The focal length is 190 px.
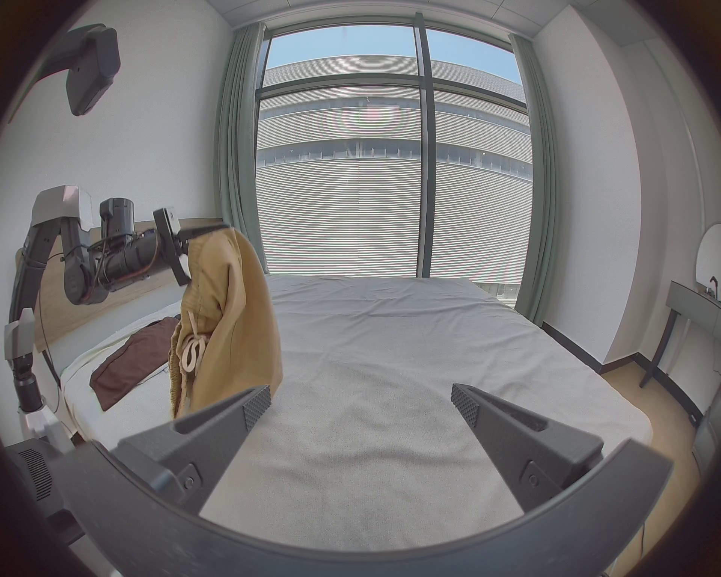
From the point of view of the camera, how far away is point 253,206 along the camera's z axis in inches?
51.85

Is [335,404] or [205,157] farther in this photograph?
[205,157]

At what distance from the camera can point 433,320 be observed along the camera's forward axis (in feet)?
2.527

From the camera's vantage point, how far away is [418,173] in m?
1.370

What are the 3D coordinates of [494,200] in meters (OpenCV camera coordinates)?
(1.065, -0.698, 1.276)

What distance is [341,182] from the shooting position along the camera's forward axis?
1.389 meters

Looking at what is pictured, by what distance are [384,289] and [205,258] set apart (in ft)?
3.294

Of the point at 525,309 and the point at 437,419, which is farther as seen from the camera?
the point at 525,309

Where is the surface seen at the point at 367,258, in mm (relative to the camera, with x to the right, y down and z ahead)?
(62, -248, 1566)

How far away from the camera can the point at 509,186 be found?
1.226 meters

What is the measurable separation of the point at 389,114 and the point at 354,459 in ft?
6.382

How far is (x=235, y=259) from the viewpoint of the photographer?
0.236 m

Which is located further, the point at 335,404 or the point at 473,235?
the point at 473,235

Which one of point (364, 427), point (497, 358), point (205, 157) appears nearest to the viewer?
point (364, 427)

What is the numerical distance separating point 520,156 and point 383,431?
2071mm

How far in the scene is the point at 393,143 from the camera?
1.298 meters

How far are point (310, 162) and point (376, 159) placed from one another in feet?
1.671

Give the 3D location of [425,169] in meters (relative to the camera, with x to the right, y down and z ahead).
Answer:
(0.484, -0.876, 1.262)

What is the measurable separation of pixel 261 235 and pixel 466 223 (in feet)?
5.276

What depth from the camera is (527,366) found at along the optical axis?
45.2 centimetres

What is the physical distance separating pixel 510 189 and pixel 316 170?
157.3cm

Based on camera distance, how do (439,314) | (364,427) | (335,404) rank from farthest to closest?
(439,314)
(335,404)
(364,427)

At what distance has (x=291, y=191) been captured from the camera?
1.397 metres
